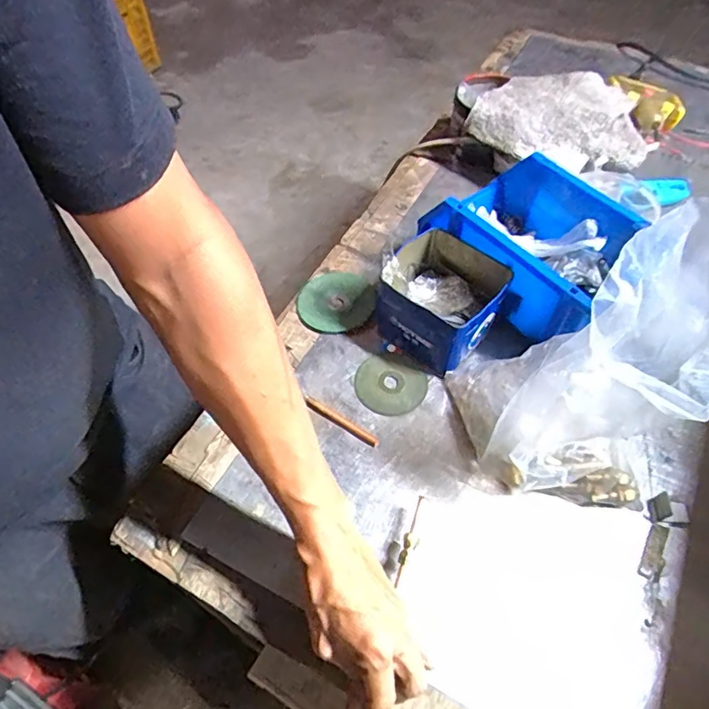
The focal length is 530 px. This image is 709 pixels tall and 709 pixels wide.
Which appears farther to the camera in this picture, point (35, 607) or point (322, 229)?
point (322, 229)

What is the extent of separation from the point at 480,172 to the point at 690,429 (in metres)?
0.44

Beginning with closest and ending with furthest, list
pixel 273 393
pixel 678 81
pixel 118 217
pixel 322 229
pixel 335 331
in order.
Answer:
pixel 118 217
pixel 273 393
pixel 335 331
pixel 678 81
pixel 322 229

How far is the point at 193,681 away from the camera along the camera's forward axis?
3.346 ft

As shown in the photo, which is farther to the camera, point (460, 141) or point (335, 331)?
point (460, 141)

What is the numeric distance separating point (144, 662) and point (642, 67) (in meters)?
1.45

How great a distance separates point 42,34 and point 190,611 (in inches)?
37.35

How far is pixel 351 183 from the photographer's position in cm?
181.1

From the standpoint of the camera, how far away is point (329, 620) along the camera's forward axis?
1.246 ft

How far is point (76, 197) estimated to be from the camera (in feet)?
0.82

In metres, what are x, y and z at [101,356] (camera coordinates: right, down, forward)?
(-0.187, 0.002, 0.391)

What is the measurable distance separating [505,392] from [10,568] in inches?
19.43

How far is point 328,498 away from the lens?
38.9cm

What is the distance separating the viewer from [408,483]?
1.710ft

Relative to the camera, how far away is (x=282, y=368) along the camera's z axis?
13.77 inches

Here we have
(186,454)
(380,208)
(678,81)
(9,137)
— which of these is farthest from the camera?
(678,81)

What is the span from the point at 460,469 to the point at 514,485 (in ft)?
0.18

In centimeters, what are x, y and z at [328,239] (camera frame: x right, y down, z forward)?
(-8.7, -38.8, 177.9)

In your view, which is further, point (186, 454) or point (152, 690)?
point (152, 690)

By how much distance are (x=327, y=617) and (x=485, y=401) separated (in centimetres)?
25.8

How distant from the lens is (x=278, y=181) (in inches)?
75.22

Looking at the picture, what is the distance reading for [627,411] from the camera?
0.39 m

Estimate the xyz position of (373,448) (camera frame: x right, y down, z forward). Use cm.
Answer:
(2.0, 9.7, 54.4)
